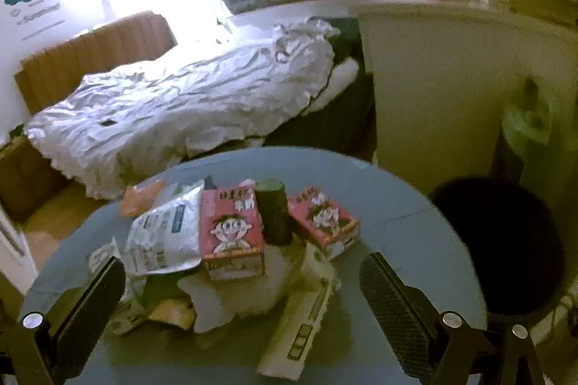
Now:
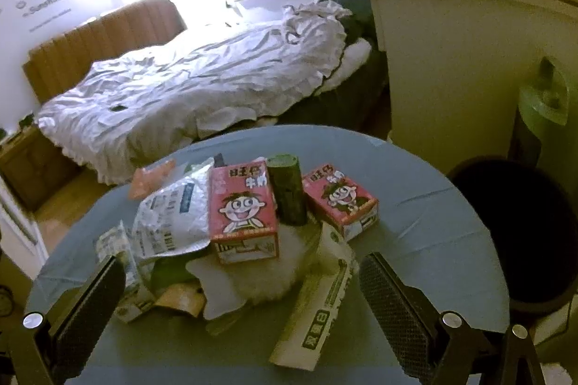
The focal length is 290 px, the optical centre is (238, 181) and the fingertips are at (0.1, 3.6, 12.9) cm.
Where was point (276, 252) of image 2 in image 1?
[262, 271]
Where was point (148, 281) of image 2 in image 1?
[140, 296]
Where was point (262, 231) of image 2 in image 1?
[250, 252]
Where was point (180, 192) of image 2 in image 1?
[172, 213]
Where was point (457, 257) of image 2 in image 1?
[436, 274]
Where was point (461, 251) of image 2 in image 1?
[439, 268]
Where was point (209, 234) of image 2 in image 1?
[199, 254]
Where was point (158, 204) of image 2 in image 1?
[151, 223]
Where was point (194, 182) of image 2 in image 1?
[185, 203]
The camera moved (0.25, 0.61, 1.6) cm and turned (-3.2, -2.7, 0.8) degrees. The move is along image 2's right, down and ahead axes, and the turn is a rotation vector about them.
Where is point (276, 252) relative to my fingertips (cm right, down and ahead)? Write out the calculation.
Match in image 1: (262, 271)
Lens distortion: small
With the camera's turn undone = (262, 271) rotated by (3.2, 2.7, -0.8) degrees = (276, 254)
Disparity in y = 254 − 252 = 2 px, too small to triangulate
Depth ≈ 21.5 cm
Right of the camera ≈ 2.9 cm
Down from the camera ≈ 5.4 cm
From the fingertips = (right, down, depth) − fingertips = (2.9, 5.4, 21.5) − (0.1, 3.6, 12.9) = (2.8, 1.8, 8.6) cm
Is that point where the fingertips would close? no
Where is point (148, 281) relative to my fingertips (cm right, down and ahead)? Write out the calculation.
Match in image 1: (140, 296)
Lens distortion: too large to triangulate
Depth ≈ 25.9 cm
Right of the camera ≈ -8.7 cm
Down from the camera ≈ 9.8 cm
From the fingertips = (right, down, depth) − fingertips = (-8.7, 9.8, 25.9) − (0.1, 3.6, 12.9) = (-8.8, 6.2, 13.0) cm
Is that point where the fingertips would close? no
